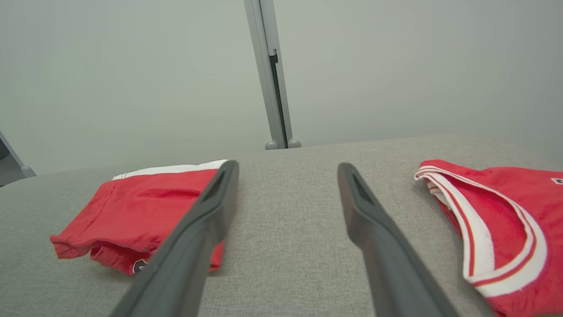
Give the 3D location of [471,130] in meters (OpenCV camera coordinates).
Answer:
(0.532, -0.078, 0.677)

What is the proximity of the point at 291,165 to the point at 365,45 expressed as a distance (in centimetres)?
40.6

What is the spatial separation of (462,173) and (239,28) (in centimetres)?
57.9

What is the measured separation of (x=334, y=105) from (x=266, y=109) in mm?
192

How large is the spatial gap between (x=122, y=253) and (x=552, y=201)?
0.412 meters

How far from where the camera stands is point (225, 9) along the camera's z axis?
610 mm

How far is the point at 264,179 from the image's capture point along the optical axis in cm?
37.3

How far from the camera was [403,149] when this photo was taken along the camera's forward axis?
15.80 inches

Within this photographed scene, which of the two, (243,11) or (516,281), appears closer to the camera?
(516,281)

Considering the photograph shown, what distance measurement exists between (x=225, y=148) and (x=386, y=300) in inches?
30.29

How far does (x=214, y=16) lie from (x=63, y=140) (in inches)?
27.43

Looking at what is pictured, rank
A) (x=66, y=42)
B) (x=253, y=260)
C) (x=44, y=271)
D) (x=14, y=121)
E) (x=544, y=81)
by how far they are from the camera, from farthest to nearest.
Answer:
(x=14, y=121)
(x=66, y=42)
(x=544, y=81)
(x=44, y=271)
(x=253, y=260)

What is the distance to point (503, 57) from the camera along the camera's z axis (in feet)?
1.891

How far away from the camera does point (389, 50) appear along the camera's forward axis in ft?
1.997

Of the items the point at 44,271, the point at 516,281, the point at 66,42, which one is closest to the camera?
the point at 516,281

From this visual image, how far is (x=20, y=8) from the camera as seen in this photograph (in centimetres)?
65.1

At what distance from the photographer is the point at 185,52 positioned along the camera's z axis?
672mm

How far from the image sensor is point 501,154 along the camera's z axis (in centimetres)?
35.2

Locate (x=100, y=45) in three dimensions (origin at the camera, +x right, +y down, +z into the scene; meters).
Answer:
(-0.493, -0.308, 0.686)

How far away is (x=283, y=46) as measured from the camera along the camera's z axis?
63.8cm

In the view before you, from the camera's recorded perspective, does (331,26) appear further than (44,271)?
Yes

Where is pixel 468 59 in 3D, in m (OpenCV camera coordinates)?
(0.462, -0.245, 0.593)

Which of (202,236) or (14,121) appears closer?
(202,236)
